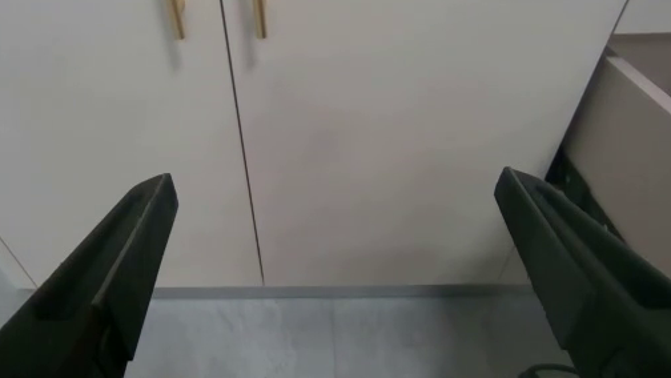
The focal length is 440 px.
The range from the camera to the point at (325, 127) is 54.2 centimeters.
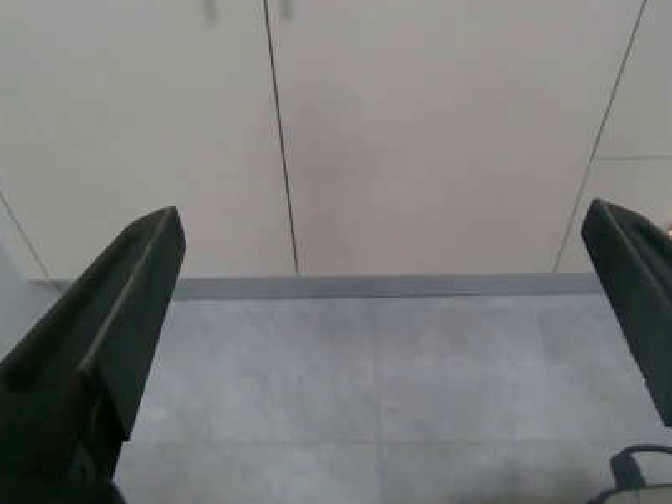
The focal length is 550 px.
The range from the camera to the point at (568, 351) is 90.8 centimeters.
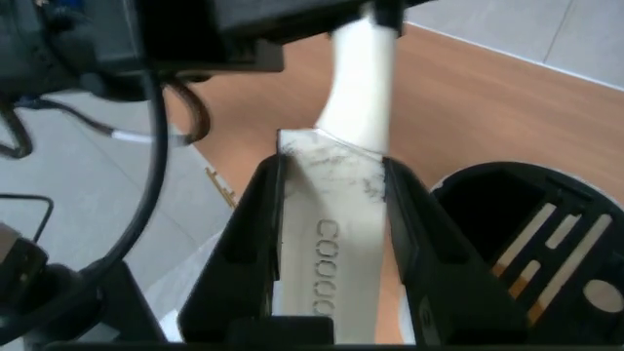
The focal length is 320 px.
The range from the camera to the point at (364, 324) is 13.5 centimeters.
